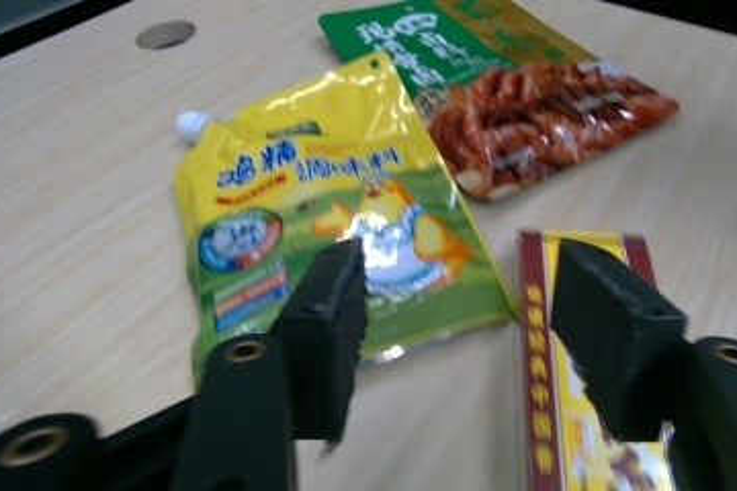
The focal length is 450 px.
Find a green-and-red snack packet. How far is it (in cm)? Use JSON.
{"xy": [500, 93], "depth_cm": 29.4}
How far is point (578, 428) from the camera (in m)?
0.156
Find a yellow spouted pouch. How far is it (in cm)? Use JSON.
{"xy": [326, 193], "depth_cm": 22.8}
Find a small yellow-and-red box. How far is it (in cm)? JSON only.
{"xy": [576, 461], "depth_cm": 15.0}
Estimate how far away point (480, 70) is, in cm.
31.2
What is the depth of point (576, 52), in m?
0.333
